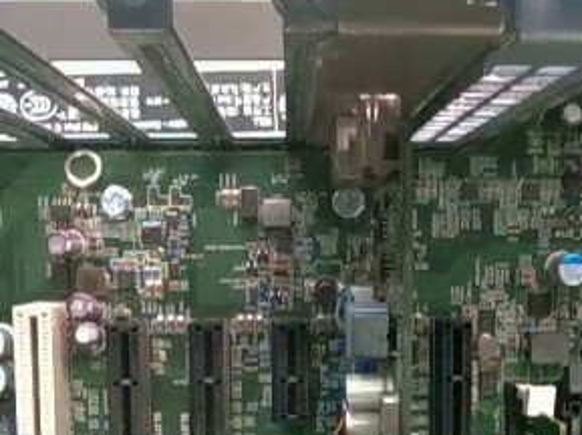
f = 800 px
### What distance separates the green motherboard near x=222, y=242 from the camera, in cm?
20.3 cm.

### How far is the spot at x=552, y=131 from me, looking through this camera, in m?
0.203 m.

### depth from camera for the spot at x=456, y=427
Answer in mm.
197 mm.

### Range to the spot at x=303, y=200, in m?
0.204 m.

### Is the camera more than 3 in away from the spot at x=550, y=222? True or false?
True.

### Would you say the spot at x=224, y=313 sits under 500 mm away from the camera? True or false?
True.

